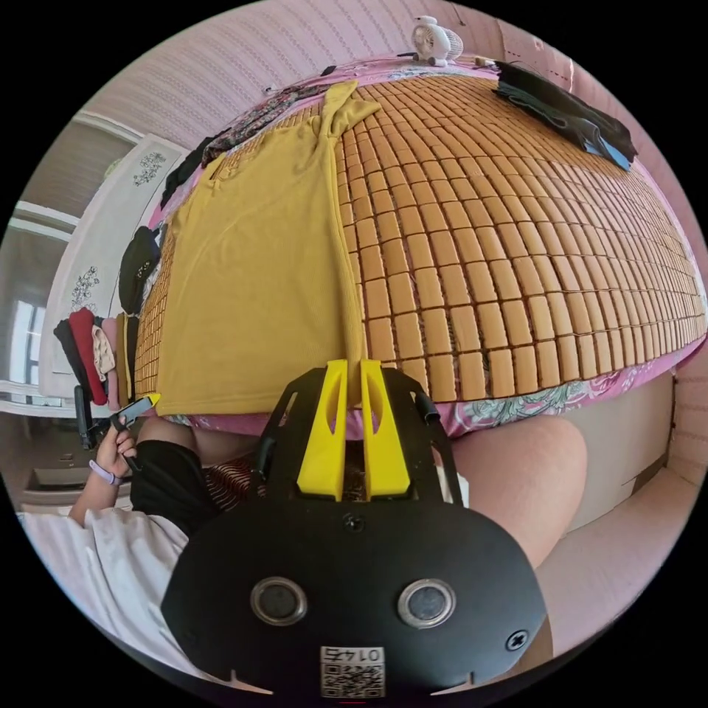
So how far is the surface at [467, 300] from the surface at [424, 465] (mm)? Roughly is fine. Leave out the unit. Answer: 130
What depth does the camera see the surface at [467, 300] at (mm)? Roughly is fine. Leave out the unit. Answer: 142
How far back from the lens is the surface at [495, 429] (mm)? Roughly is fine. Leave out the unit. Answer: 150
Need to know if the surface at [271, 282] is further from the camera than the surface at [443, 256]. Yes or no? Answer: Yes.
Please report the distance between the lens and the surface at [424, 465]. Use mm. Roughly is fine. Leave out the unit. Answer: 63
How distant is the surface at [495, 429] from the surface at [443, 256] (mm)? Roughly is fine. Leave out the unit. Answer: 154
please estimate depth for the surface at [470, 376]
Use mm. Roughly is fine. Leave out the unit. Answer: 139
